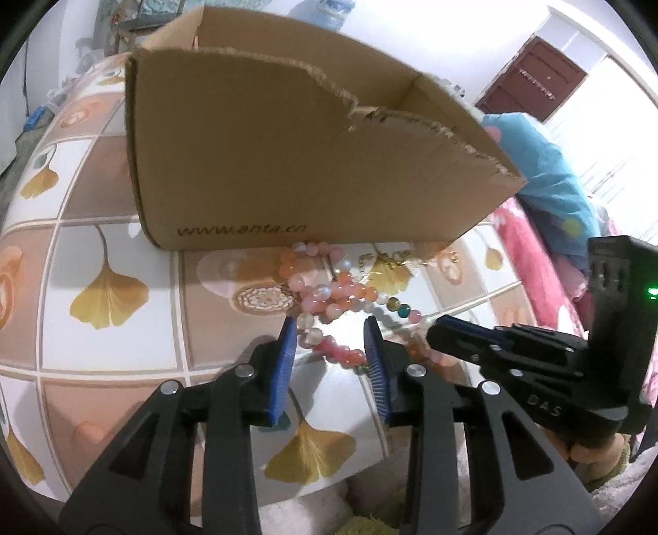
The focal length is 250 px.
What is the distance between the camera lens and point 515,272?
0.982 ft

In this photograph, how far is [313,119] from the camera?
78 mm

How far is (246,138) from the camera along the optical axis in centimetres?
7.8

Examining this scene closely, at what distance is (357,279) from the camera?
17.4cm

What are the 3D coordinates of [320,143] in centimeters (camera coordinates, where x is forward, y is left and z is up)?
(8.9, 0.4, 4.6)

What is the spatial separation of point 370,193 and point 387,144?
0.118ft

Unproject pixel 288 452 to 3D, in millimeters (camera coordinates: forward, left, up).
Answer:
(99, 21, -95)

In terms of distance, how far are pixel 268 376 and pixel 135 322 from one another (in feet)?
0.263

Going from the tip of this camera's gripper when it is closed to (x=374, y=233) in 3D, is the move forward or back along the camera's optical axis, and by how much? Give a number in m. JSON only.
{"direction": "forward", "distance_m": 0.049}

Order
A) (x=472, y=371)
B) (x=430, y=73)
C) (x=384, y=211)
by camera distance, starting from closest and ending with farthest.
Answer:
1. (x=384, y=211)
2. (x=472, y=371)
3. (x=430, y=73)

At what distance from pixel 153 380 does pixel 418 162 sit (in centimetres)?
16.8

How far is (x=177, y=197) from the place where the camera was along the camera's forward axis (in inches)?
3.58

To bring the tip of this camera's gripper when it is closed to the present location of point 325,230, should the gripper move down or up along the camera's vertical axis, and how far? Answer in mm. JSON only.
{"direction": "up", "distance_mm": 54}

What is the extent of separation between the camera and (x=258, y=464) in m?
0.089

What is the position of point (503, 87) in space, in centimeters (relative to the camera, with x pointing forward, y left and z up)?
(182.8, -196.3, 197.3)

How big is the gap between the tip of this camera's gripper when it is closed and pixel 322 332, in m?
0.015

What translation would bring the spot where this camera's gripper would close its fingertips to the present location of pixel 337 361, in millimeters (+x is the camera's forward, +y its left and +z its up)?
(7, -4, -22)

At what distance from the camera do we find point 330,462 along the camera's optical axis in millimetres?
103

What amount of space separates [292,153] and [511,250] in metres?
0.413

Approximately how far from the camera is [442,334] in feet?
0.509

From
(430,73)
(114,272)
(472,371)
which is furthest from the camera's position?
(430,73)

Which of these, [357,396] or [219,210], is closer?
[219,210]

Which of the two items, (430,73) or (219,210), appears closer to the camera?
(219,210)

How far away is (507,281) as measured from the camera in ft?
0.916

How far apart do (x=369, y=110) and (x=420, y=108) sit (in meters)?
0.271

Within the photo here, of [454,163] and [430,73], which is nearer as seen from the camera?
[454,163]

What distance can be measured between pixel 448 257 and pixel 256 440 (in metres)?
0.232
